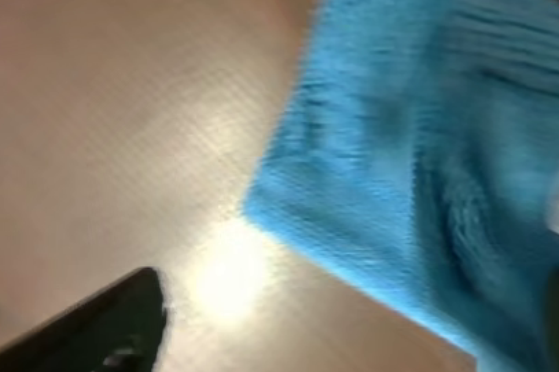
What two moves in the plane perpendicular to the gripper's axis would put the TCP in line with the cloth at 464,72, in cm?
3.3 cm right, then 3.7 cm up

